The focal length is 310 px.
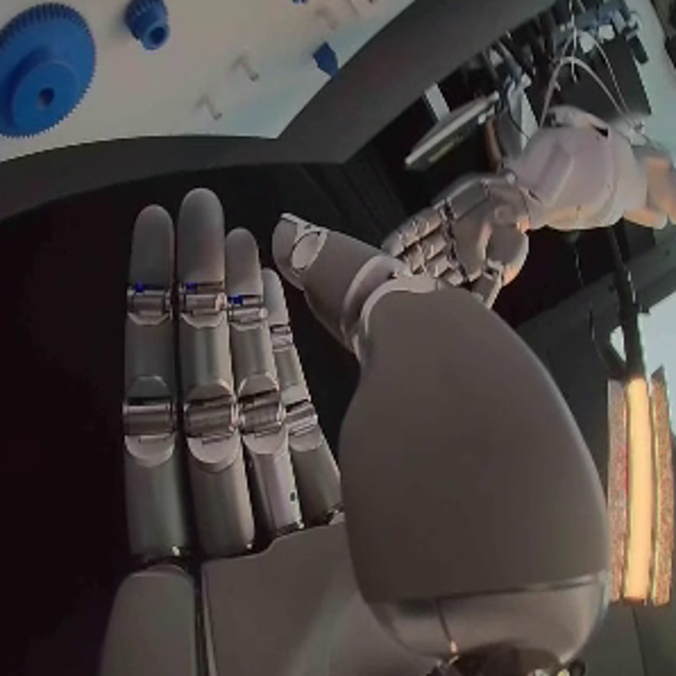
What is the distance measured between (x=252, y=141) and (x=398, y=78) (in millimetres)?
273

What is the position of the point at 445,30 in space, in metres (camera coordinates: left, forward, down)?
(-0.157, 0.358, -0.377)

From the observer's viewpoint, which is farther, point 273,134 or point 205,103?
point 273,134

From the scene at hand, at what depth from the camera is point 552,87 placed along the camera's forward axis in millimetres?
552

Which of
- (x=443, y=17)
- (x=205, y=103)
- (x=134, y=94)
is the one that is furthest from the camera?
(x=443, y=17)

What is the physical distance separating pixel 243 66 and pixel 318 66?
83 mm

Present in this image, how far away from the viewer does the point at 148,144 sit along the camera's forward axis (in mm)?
224

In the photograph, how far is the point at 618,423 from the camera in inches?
17.49

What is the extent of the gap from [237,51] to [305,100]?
0.521ft

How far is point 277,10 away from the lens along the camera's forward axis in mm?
178

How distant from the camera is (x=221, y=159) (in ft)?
1.150

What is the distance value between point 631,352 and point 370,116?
0.684 meters

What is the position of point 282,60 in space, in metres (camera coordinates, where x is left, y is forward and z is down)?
(0.055, 0.240, -0.208)

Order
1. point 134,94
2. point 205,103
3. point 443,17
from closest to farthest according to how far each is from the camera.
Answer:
point 134,94 → point 205,103 → point 443,17

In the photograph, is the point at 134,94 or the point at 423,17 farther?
the point at 423,17

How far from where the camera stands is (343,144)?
2.029 feet

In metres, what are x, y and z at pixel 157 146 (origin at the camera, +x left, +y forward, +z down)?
(0.169, 0.237, -0.142)

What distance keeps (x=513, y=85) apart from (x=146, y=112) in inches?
59.69

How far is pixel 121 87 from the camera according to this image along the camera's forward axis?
0.477ft

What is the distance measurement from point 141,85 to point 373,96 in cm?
41.2

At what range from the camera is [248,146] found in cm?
36.7

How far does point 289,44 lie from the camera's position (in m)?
0.224
